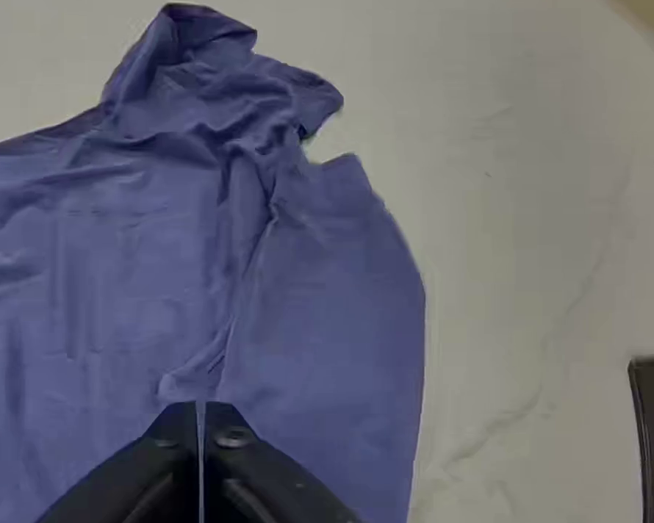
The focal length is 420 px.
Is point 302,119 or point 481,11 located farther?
point 481,11

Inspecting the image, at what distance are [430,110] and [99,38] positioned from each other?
39.5 cm

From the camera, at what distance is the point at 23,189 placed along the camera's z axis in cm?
26.5

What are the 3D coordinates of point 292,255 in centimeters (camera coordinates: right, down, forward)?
(-2.2, -0.4, 26.6)

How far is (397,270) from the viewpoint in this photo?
0.28 m

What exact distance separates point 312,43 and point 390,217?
0.25 m

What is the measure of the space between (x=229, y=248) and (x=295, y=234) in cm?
4.5

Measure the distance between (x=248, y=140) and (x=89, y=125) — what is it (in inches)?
5.80

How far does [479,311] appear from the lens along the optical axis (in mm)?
271

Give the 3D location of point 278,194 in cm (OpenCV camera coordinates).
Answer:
(-3.3, -4.7, 29.1)

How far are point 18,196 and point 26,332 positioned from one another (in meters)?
0.12

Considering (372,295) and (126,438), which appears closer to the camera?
(126,438)

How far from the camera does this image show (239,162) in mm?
300

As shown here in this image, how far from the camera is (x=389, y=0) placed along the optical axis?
51.9 centimetres

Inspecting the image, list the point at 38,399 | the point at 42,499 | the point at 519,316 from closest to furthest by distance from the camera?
the point at 42,499 → the point at 38,399 → the point at 519,316

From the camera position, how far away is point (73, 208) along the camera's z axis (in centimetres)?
26.3

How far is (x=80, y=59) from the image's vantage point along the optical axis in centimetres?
37.7

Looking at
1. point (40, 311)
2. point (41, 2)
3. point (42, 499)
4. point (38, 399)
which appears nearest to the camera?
point (42, 499)

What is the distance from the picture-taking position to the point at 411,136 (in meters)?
0.35

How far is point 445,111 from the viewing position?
15.02 inches

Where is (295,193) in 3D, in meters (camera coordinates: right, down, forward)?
(-0.022, -0.048, 0.295)

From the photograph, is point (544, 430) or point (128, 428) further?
point (544, 430)

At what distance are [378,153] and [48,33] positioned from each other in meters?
0.47
